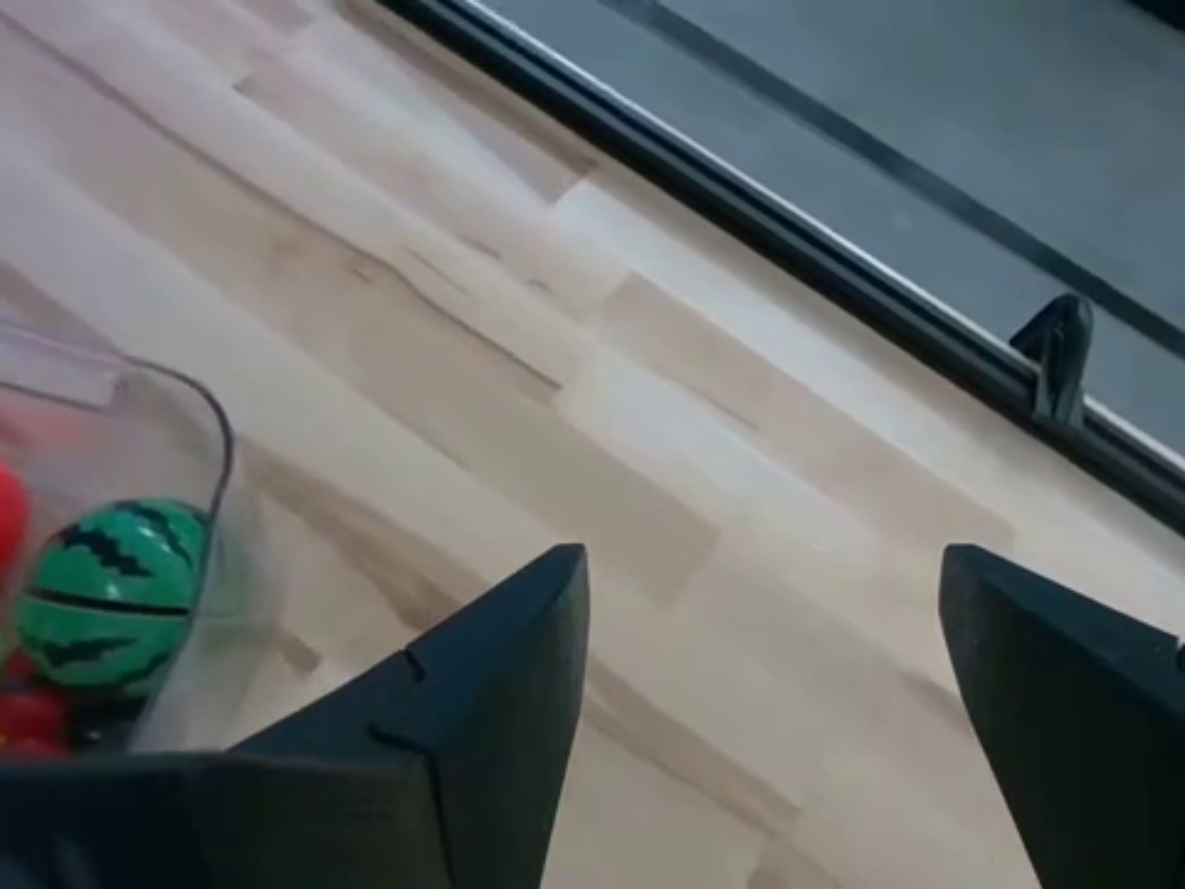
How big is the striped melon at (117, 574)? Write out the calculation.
Actual span ≈ 5.7 cm
Opposite edges: (77, 689), (144, 500)
Apparent span = √((144 − 77)² + (689 − 500)²) = 201 px
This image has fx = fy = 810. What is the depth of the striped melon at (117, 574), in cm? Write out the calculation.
Depth = focal length × actual span ÷ apparent span = 810 × 5.7 ÷ 201 = 23.0 cm
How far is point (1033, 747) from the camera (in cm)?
8.4
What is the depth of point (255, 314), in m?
0.346
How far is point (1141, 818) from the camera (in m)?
0.068
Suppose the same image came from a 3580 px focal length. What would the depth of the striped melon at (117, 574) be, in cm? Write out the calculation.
Depth = focal length × actual span ÷ apparent span = 3580 × 5.7 ÷ 201 = 101.5 cm
